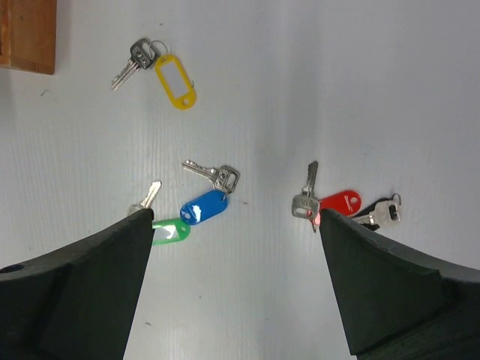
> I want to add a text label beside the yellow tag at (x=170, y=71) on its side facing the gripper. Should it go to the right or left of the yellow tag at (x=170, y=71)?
Right
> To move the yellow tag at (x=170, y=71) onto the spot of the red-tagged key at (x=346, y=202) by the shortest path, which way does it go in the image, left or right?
Right
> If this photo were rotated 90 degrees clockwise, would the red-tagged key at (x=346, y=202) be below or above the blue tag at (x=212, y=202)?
Below
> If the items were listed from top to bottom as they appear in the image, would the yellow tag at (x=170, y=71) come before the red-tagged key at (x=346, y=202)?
Yes
